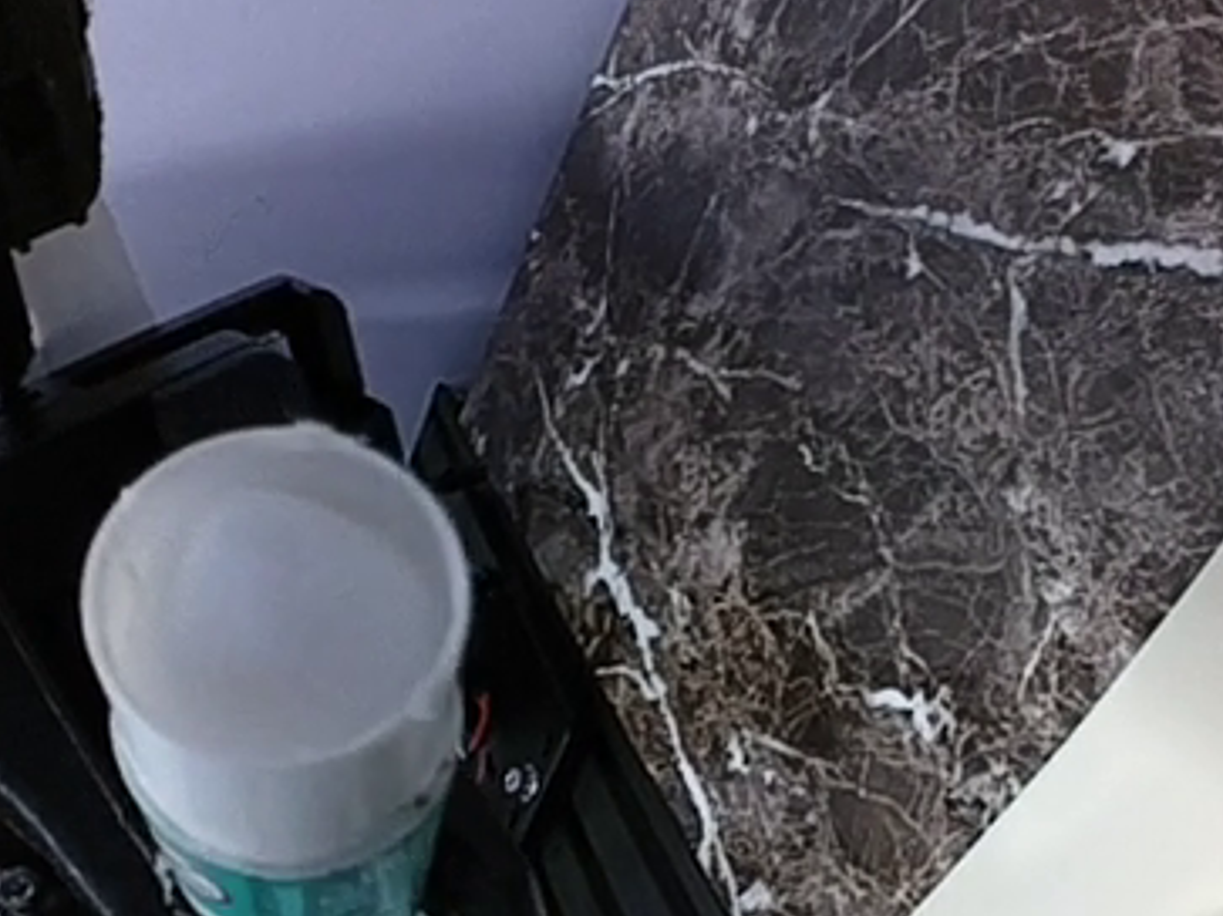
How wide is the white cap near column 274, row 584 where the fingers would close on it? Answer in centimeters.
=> 2.1 cm
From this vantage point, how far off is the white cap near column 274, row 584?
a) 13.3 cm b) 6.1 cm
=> b) 6.1 cm
